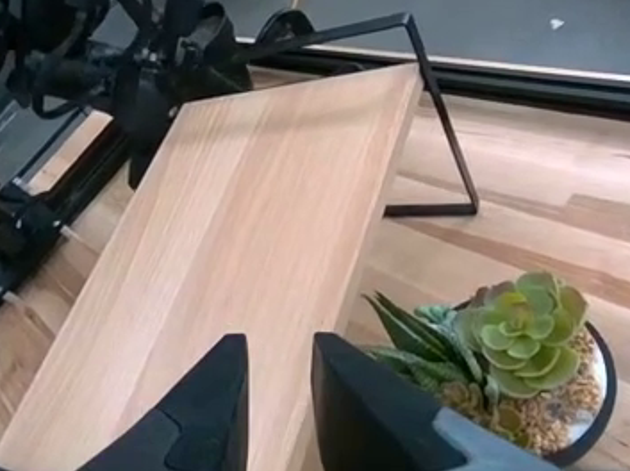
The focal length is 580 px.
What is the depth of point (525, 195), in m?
0.44
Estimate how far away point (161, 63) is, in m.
0.51
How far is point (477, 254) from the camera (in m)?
0.43
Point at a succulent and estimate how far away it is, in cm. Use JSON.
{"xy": [523, 316], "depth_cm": 30.5}
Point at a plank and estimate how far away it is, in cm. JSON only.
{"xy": [232, 250], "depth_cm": 34.5}
